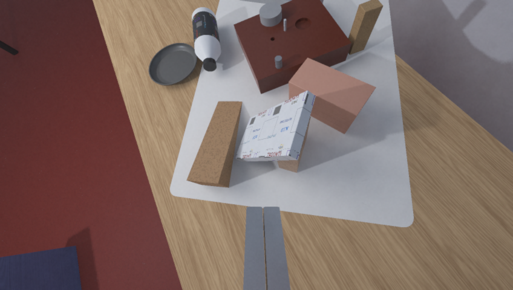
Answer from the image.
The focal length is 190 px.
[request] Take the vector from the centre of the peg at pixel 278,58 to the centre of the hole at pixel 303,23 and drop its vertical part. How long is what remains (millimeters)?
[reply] 120
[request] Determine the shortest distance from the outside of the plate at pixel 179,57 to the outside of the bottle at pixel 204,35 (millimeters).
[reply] 7
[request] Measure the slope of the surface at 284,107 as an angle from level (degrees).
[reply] 50
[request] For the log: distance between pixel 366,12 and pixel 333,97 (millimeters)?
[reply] 169
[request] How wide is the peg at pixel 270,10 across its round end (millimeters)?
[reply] 49
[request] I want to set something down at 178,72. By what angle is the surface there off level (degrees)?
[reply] 0
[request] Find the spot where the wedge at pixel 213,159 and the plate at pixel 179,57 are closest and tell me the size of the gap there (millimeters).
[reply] 105
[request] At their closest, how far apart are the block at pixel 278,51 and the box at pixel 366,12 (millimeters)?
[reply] 14
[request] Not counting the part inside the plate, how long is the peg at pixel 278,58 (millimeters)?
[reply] 22
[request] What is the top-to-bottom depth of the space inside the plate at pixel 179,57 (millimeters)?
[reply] 13
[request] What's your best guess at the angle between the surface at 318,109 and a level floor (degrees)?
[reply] 90
